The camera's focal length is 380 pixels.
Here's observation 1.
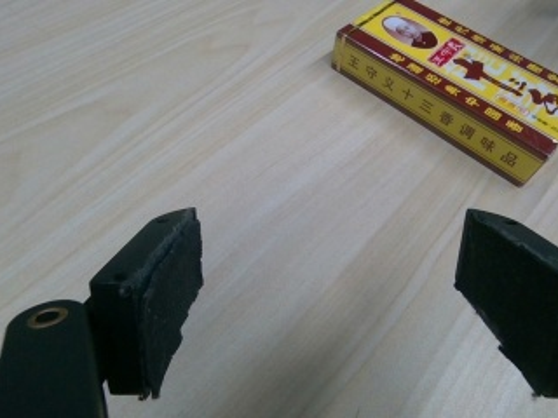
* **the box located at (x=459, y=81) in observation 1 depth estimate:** 18 cm
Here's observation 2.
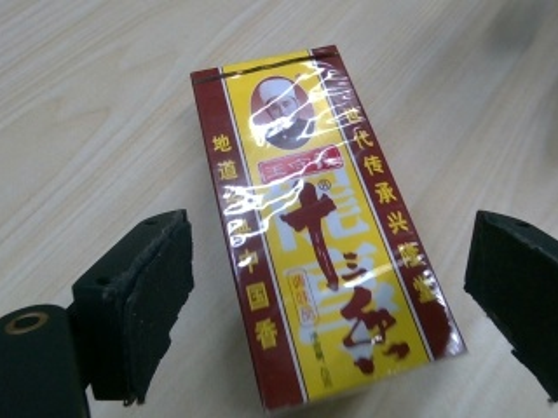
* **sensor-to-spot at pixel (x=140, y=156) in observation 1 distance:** 18 cm
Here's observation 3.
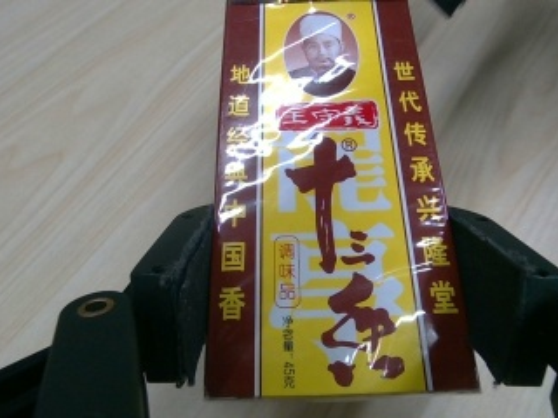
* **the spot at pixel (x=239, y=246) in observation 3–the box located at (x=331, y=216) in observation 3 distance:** 2 cm
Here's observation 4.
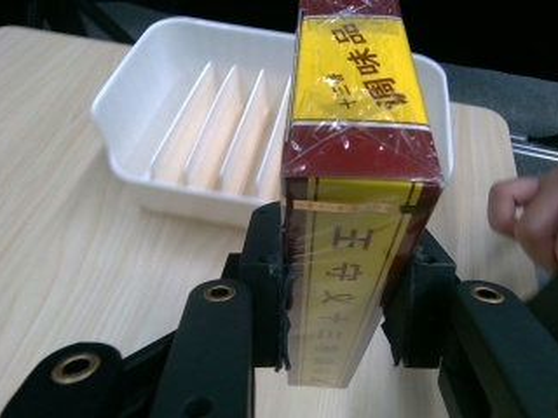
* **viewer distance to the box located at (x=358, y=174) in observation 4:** 6 cm
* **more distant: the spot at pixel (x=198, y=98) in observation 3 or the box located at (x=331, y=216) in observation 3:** The spot at pixel (x=198, y=98) in observation 3
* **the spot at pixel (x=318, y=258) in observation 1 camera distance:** 16 cm
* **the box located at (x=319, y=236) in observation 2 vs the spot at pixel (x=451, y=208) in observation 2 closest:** The box located at (x=319, y=236) in observation 2
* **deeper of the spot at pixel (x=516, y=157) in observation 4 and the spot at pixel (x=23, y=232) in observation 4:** The spot at pixel (x=516, y=157) in observation 4
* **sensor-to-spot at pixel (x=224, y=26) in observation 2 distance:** 19 cm
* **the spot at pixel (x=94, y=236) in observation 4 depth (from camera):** 30 cm
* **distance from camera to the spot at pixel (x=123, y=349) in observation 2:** 7 cm
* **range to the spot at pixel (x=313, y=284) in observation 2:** 11 cm
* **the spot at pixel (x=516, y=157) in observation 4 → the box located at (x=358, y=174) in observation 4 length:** 144 cm
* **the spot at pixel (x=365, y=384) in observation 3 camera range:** 7 cm
